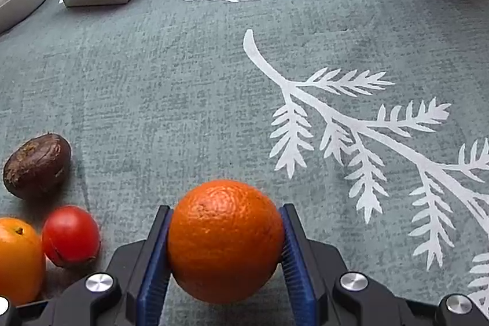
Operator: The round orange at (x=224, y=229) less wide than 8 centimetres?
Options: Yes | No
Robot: Yes
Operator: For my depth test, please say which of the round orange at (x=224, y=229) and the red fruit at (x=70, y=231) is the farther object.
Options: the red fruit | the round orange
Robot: the red fruit
